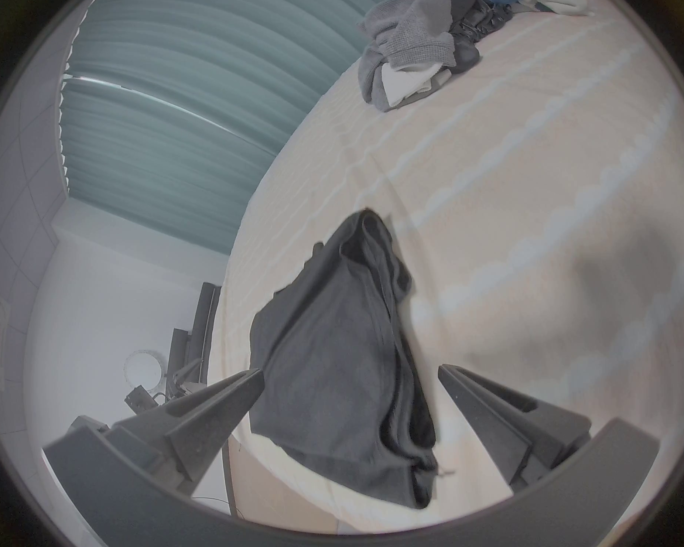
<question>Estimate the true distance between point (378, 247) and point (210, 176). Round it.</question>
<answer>about 197 cm</answer>
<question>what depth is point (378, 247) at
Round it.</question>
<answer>about 15 cm</answer>
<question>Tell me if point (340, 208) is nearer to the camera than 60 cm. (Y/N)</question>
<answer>Y</answer>
